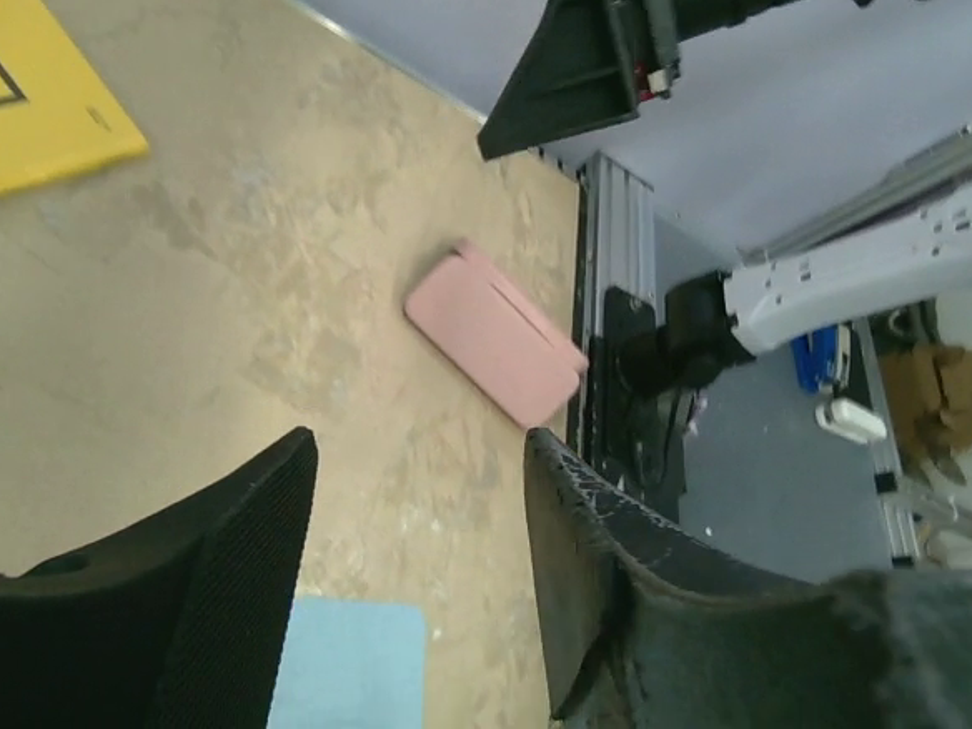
- Looking at the image, how far left or right of the fingertips is the light blue cloth at (353, 661)?
(A) right by 5.9 centimetres (B) left by 5.9 centimetres
- (B) left by 5.9 centimetres
- What is the distance between the camera and the light blue cloth at (353, 661)?
(A) 42.6 centimetres (B) 28.5 centimetres
- (A) 42.6 centimetres
- Which way should I jog the tool to line it up with the pink case at (468, 308), left or right?
(A) right (B) left
- (A) right
- From where this photo was taken, how far away is the pink case at (468, 308)?
(A) 55.5 centimetres (B) 115.4 centimetres (C) 239.8 centimetres (D) 498.3 centimetres
- (A) 55.5 centimetres
